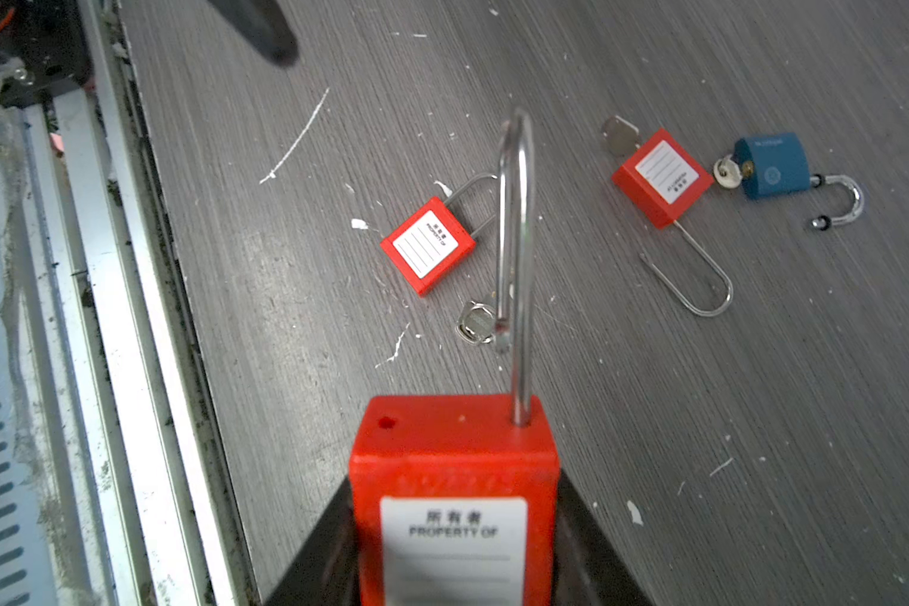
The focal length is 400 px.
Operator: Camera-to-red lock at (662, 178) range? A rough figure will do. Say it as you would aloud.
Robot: Twenty-five centimetres.
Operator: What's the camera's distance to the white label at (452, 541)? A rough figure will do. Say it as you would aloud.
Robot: Eight centimetres.
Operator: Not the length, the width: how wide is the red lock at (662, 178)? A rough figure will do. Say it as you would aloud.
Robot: Four centimetres.
